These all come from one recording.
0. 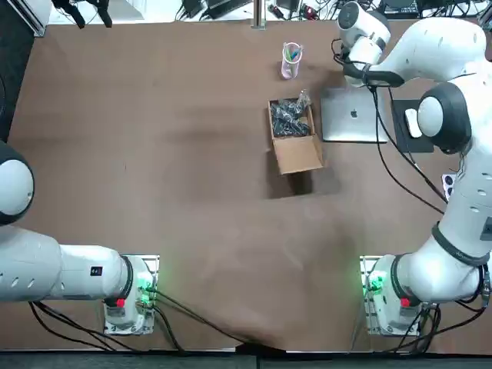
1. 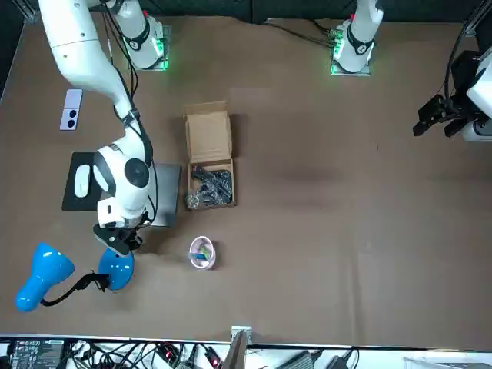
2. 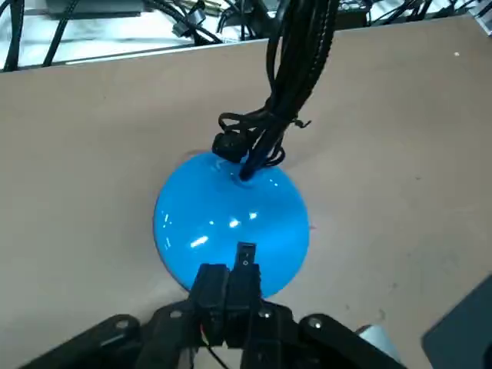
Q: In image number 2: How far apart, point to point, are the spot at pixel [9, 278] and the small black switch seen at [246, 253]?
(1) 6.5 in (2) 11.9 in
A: (1)
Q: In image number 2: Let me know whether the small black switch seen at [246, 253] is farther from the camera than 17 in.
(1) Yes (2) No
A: (2)
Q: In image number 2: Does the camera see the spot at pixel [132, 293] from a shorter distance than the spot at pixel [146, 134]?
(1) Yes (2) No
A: (1)
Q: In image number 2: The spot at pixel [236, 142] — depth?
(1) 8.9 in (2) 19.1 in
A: (1)
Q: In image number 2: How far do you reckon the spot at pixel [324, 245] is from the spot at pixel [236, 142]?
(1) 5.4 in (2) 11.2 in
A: (1)
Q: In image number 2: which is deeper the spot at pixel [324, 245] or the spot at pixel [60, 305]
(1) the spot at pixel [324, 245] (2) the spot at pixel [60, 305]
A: (1)
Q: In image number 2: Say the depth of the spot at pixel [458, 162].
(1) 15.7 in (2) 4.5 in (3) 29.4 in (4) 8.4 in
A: (1)
